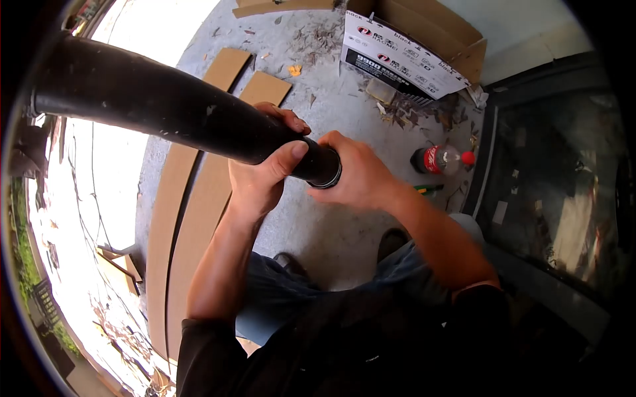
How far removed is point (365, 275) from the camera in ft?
2.481

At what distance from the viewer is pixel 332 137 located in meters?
0.276

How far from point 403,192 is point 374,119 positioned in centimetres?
49.1

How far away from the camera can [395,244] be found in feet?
2.309

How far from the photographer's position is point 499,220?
1.643ft

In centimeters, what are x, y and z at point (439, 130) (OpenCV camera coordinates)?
(46.1, -27.1, 66.4)

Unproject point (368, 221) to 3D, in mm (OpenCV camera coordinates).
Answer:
(171, 75, 709)

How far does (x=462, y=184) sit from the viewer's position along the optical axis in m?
0.695

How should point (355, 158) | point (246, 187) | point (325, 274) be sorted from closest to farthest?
point (246, 187), point (355, 158), point (325, 274)

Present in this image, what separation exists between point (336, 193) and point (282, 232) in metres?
0.473

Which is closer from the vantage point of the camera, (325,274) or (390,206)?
(390,206)

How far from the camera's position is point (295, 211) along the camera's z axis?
706 millimetres

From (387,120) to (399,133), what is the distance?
6.5cm

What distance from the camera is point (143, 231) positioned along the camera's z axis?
2.357 feet

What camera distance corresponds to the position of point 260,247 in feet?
2.379

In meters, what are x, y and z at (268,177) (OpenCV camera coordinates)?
(-0.047, -0.020, 0.180)

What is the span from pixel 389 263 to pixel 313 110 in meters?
0.574

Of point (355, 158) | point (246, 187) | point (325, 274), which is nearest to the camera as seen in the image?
point (246, 187)

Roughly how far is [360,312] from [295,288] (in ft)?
0.627

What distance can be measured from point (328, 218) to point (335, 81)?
1.609 feet

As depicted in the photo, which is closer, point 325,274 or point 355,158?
point 355,158

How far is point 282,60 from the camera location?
623 millimetres
